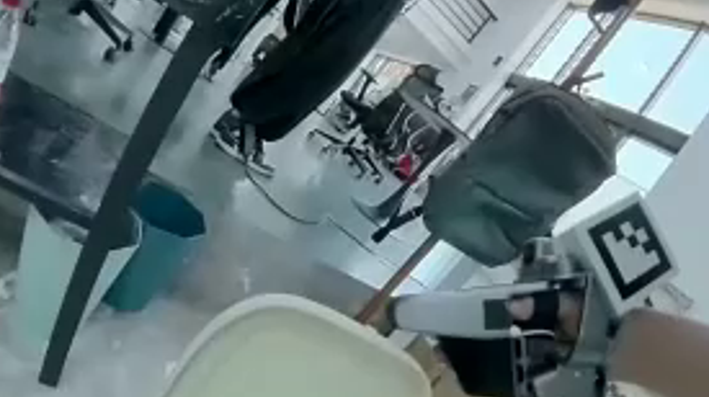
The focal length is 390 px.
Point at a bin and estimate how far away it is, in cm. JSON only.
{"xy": [168, 261], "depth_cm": 87.6}
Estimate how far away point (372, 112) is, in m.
3.296
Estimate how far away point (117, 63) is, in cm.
150.1
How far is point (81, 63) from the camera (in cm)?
122.4
